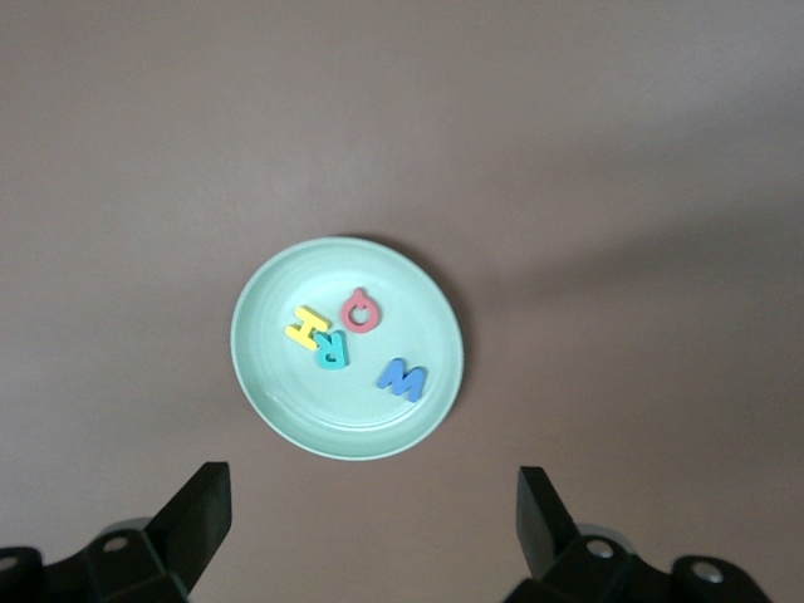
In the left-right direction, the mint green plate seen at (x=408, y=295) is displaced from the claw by 1.2 cm to the right.
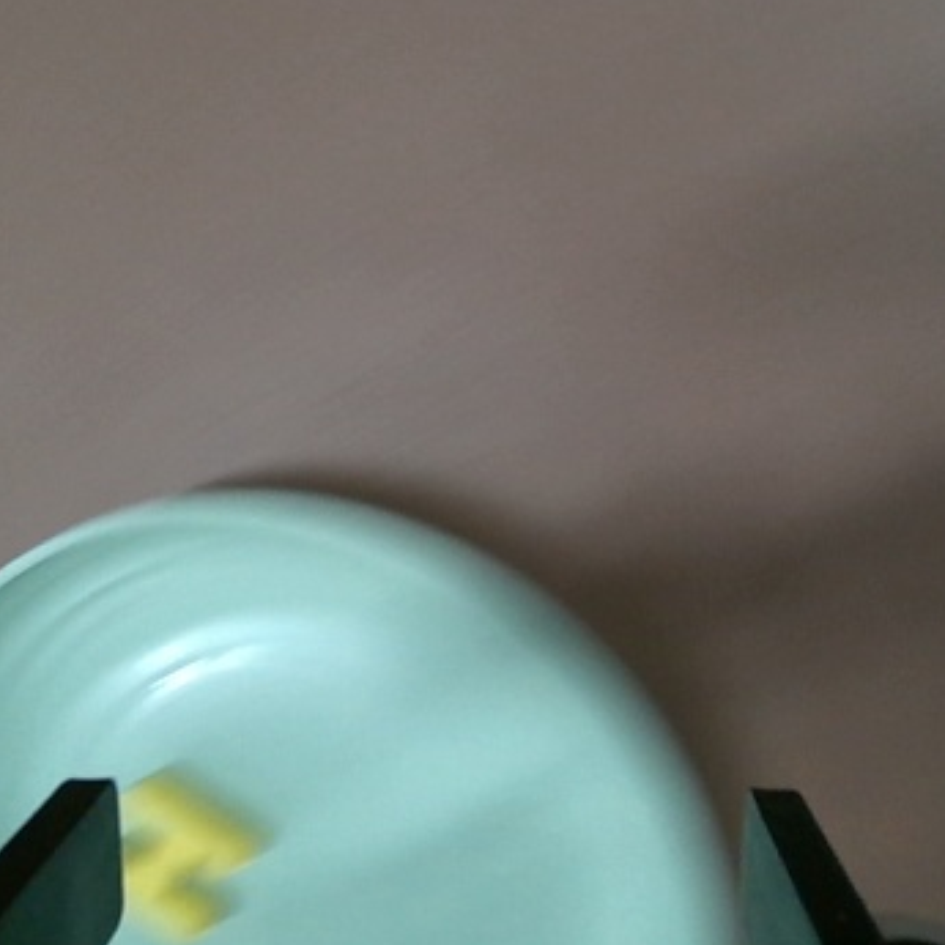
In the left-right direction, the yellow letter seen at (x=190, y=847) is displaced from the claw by 6.3 cm to the left.
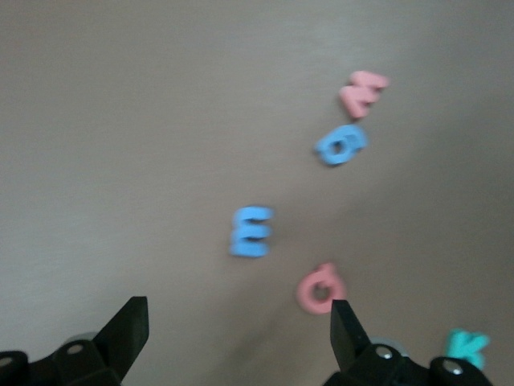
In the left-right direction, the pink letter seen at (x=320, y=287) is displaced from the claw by 5.8 cm to the right.
